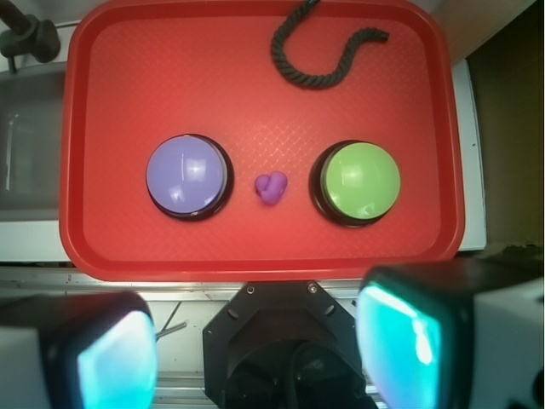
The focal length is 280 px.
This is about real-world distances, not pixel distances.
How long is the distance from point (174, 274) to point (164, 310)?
0.146ft

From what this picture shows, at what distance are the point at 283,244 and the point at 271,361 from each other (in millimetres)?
119

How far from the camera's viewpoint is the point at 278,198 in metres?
0.271

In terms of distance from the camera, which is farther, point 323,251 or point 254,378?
point 323,251

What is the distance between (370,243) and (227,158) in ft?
0.557

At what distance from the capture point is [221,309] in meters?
0.262

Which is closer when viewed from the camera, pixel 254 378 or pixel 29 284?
pixel 254 378

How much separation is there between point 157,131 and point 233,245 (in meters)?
0.143

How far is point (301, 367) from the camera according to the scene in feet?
0.616

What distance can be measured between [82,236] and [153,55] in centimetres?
20.6

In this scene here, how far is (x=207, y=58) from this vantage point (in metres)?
0.297

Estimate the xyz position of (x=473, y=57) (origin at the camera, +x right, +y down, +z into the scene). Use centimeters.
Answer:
(26.3, -18.4, 31.4)

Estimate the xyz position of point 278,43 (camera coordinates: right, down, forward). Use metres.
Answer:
(0.021, -0.174, 0.291)

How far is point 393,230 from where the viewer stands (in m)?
0.292

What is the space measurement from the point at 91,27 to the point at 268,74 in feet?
0.667

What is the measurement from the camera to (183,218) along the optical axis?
269mm

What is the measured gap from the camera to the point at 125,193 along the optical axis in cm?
28.6

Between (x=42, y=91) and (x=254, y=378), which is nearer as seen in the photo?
(x=254, y=378)

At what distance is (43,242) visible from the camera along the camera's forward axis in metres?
0.293

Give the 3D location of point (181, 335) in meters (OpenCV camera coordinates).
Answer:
(-0.079, 0.129, 0.282)

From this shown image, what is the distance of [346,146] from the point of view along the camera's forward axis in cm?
25.9
